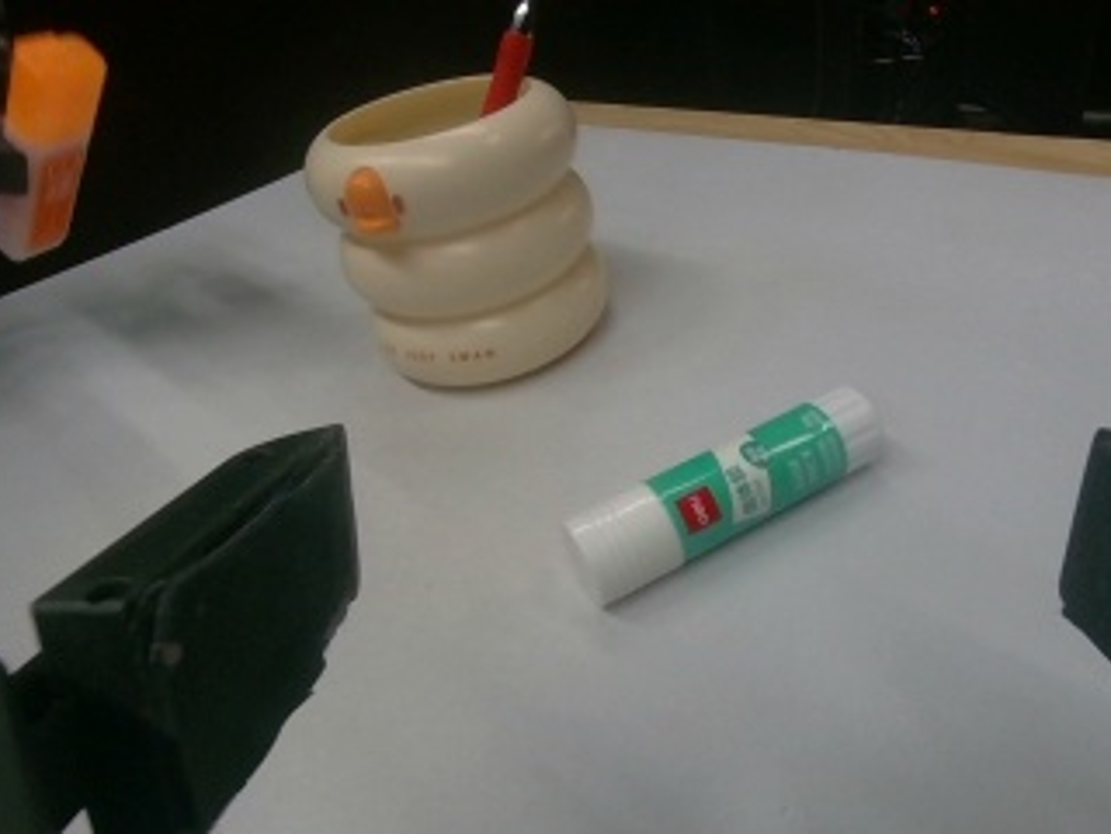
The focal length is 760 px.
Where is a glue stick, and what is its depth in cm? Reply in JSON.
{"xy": [696, 505], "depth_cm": 20.3}
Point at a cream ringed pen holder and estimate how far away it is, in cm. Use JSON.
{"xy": [446, 182], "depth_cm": 24.9}
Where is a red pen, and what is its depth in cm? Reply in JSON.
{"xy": [515, 43], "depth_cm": 28.6}
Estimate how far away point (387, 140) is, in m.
0.307
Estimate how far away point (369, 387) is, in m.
0.322
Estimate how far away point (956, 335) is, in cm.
27.8
